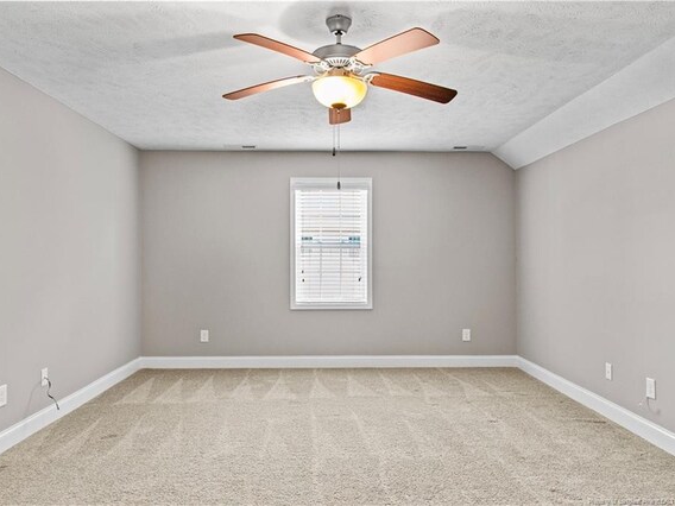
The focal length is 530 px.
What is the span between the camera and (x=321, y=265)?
19.9ft

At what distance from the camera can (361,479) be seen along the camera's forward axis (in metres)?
2.96

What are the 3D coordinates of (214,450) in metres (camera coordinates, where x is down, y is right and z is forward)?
(1.27, -0.79, 3.41)

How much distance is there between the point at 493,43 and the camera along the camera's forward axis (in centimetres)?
306

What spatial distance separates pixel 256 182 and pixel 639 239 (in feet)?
12.8

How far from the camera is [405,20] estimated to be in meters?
2.75

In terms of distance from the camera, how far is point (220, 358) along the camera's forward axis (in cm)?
599

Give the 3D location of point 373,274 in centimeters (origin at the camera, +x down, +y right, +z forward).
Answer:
(25, 42, 608)

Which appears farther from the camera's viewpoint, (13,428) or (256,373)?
(256,373)

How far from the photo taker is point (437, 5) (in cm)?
259

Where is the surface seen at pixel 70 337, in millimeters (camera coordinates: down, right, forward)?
(696, -2185, 4338)

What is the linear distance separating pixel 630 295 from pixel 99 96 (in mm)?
4233

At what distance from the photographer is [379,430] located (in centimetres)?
381

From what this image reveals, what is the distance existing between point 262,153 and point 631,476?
4625mm

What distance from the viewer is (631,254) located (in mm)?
3877

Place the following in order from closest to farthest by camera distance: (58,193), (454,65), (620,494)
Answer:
(620,494), (454,65), (58,193)

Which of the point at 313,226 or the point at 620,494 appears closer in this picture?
the point at 620,494

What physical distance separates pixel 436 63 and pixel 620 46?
1.05 meters

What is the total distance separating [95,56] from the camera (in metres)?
3.22

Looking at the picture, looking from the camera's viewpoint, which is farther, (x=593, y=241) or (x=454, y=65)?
(x=593, y=241)

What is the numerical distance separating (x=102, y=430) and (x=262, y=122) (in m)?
2.83

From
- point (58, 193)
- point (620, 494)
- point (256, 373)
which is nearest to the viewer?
point (620, 494)

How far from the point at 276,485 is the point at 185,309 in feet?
11.4
